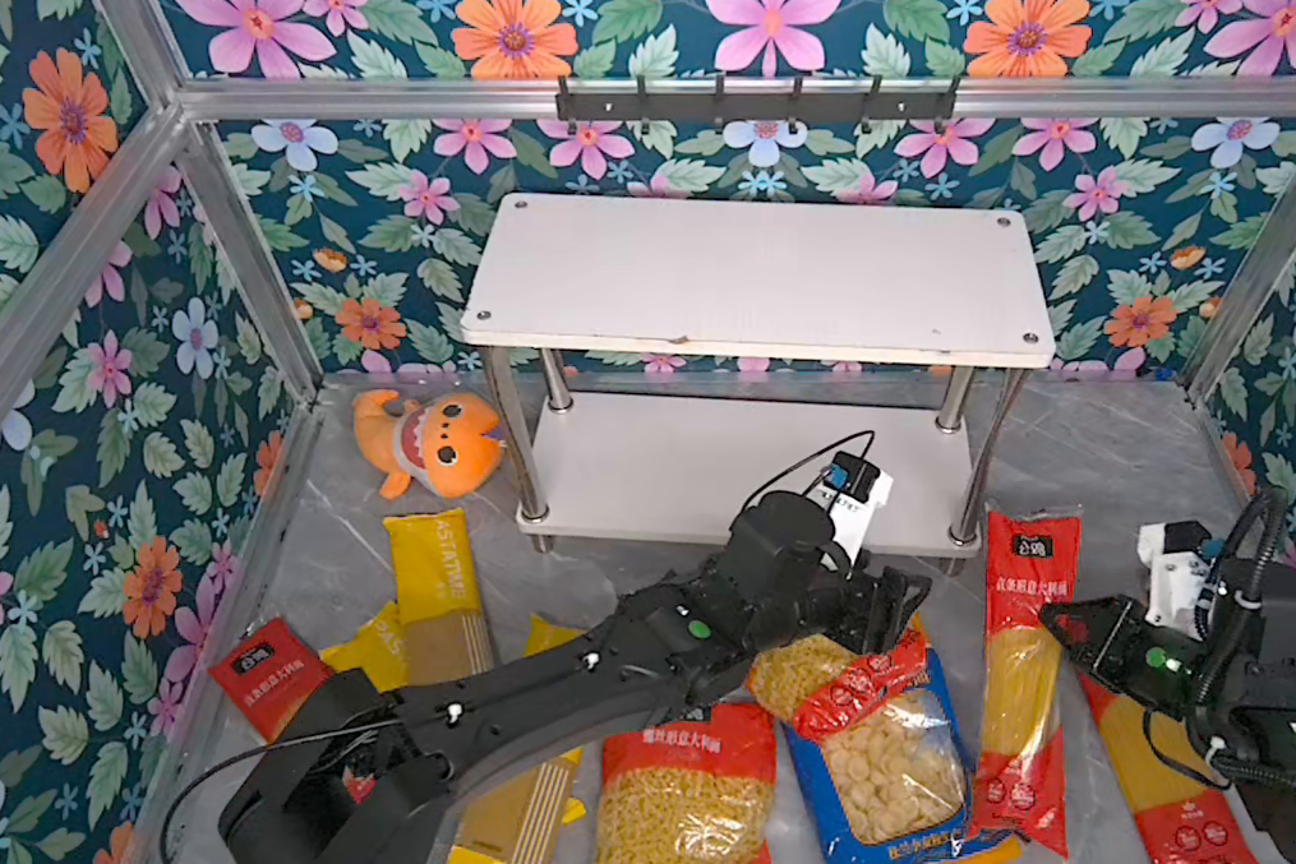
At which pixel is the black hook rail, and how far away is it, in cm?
(635, 106), 93.7 cm
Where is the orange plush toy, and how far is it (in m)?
(452, 443), 1.058 m
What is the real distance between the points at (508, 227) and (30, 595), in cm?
52.4
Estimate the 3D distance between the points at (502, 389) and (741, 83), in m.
0.40
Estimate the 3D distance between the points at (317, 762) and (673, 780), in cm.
42.1
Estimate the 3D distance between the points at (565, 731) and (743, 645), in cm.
14.7
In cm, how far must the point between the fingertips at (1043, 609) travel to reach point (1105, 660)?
10.9
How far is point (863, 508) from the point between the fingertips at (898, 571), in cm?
11.3
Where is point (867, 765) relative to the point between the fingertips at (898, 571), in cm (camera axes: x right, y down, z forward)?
-1.7, 18.6, 5.6
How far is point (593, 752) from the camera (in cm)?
92.2
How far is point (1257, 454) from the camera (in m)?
1.16
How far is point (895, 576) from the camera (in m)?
0.72
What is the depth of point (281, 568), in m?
1.06
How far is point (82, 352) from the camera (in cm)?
85.2
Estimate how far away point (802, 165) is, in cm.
103.7
